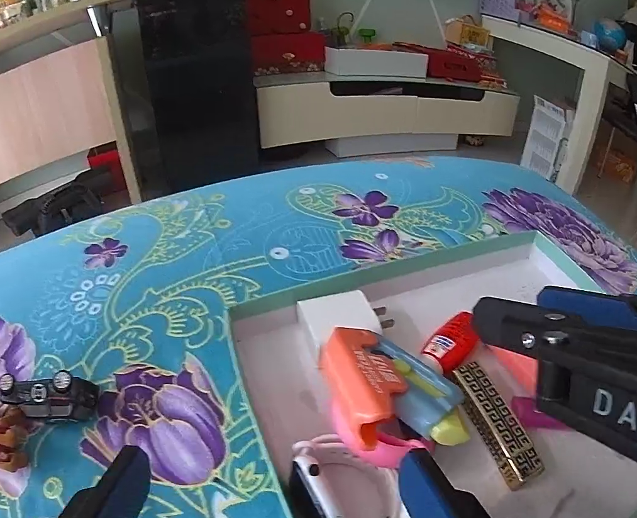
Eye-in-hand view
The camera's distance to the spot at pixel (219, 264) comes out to 30.2cm.
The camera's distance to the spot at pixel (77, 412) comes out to 18.0cm.
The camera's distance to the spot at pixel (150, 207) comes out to 36.9cm.
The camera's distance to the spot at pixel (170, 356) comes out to 23.4cm.
